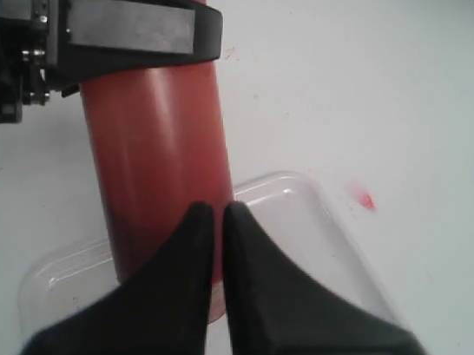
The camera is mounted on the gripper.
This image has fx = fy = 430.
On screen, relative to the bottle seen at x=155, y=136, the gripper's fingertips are lower.
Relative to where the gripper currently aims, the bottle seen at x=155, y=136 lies 23 mm left and 14 mm up.
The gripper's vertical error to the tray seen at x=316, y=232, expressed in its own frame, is 134 mm down.
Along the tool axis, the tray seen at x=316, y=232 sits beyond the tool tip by 217 mm.
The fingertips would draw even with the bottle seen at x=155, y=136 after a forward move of 57 mm.
